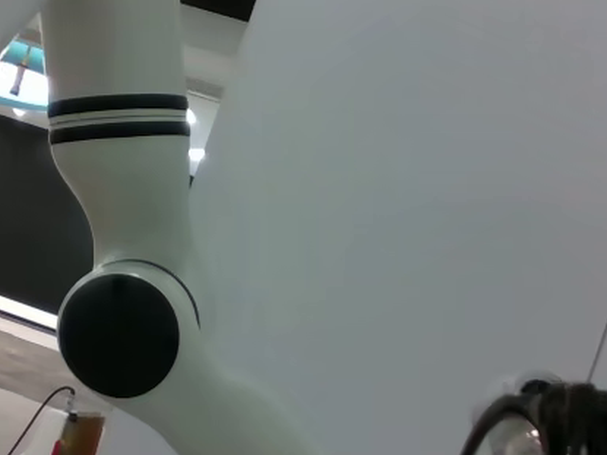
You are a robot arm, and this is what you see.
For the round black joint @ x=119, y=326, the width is 0.051 m.
